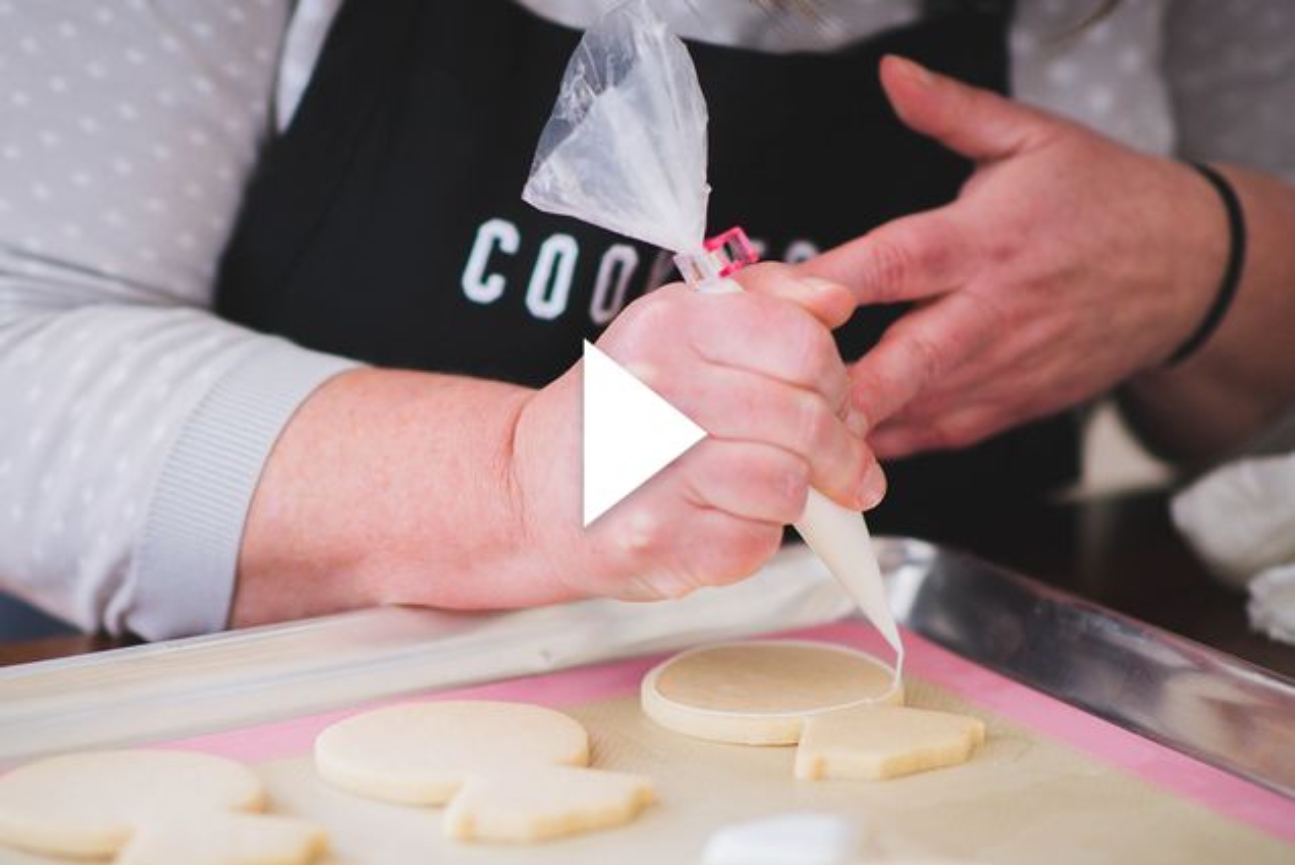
Prompt: I'd like to know the distance between the undecorated cookie located at (x=479, y=770) and the round cookie located at (x=762, y=688).
(1) 0.037 metres
(2) 0.094 metres
(3) 0.023 metres
(4) 0.059 metres
Response: (2)

Prompt: real length of the undecorated cookie located at (x=479, y=770)?
(1) 0.082 metres
(2) 0.042 metres
Response: (1)

Prompt: Depth estimate for the undecorated cookie located at (x=479, y=770), please.
(1) 0.500 metres
(2) 1.084 metres
Response: (1)

